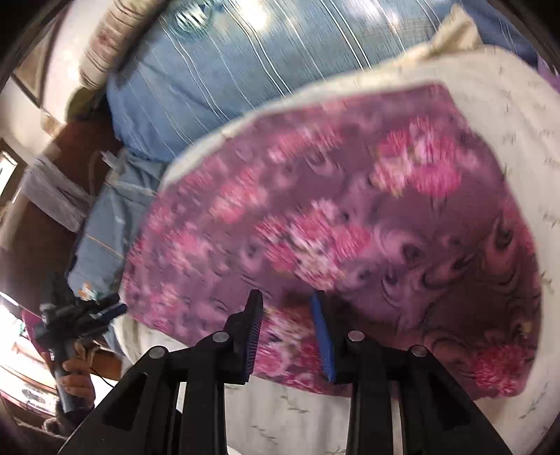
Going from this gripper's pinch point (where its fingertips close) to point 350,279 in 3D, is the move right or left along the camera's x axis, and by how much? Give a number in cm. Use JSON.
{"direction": "right", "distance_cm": 3.6}

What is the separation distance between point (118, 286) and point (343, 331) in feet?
1.77

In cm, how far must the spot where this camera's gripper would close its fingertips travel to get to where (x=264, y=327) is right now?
2.5

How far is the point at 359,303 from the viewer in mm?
106

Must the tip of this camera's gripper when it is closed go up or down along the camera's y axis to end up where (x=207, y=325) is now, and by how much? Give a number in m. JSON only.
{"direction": "down", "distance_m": 0.035}

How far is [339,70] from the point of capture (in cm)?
26.5

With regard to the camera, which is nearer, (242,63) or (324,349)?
(324,349)

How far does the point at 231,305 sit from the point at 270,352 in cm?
4.9

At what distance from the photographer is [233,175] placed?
207mm

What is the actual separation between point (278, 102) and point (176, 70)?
286 mm

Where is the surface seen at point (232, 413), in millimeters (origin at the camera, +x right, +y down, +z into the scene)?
(-40, 142, 128)

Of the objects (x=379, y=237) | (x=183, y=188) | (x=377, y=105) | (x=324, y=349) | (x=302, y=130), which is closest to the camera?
(x=324, y=349)

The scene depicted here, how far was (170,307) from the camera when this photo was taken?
0.651ft

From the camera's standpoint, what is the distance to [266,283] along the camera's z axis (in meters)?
0.14

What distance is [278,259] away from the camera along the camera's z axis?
0.14 m

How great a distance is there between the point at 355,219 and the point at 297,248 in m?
0.04

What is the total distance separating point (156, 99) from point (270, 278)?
565 mm

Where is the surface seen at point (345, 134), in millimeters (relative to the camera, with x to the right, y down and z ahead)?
(46, -75, 138)

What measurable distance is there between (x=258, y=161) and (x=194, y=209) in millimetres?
95

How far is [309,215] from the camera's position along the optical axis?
0.450ft

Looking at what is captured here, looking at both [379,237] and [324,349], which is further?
[379,237]

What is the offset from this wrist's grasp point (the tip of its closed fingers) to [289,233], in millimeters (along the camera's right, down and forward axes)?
(4, -40, 14)

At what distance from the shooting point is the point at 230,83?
0.34 m

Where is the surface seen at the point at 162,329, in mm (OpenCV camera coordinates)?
(-132, 100, 196)

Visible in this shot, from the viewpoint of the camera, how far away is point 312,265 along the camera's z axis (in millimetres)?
127

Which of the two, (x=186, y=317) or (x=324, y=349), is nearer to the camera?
(x=324, y=349)

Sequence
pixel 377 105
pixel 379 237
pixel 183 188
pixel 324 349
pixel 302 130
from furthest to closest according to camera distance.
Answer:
pixel 183 188
pixel 302 130
pixel 377 105
pixel 379 237
pixel 324 349
